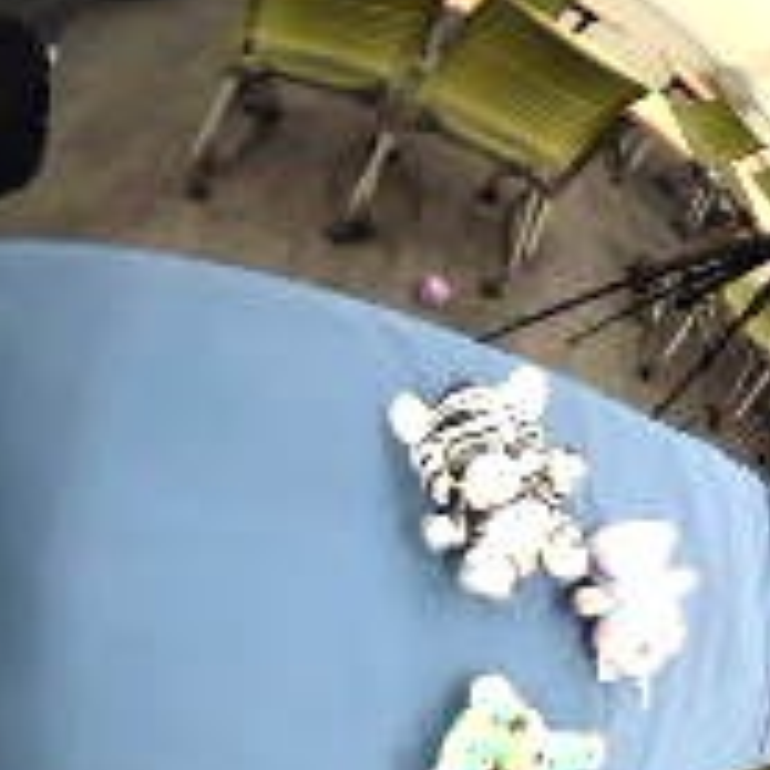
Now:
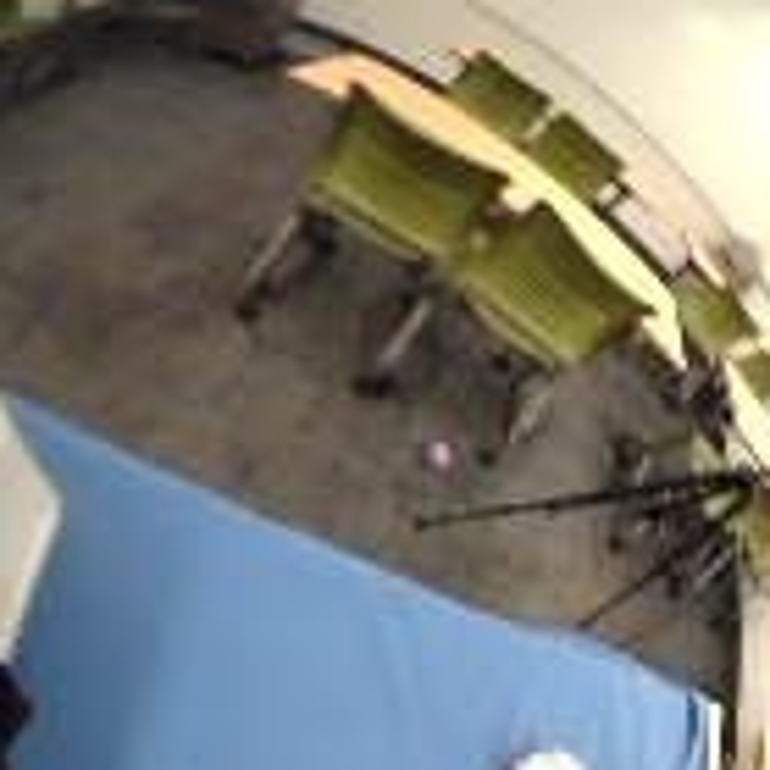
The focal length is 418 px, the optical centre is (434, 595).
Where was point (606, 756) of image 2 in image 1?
[693, 536]
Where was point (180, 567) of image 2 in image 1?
[104, 325]
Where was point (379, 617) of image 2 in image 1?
[372, 349]
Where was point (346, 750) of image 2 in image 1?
[350, 521]
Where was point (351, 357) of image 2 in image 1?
[320, 211]
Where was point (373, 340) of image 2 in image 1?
[342, 190]
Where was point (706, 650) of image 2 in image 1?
hidden
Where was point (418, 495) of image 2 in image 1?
hidden
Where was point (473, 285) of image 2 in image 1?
[437, 95]
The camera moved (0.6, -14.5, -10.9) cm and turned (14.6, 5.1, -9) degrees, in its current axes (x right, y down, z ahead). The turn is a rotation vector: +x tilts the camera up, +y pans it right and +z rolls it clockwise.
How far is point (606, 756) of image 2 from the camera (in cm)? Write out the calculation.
Match in image 1: (693, 536)
Lens distortion: too large to triangulate
Depth by eye ~ 59.5 cm
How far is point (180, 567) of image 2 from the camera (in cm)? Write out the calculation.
Match in image 1: (104, 325)
Lens distortion: too large to triangulate
Depth by eye ~ 34.4 cm
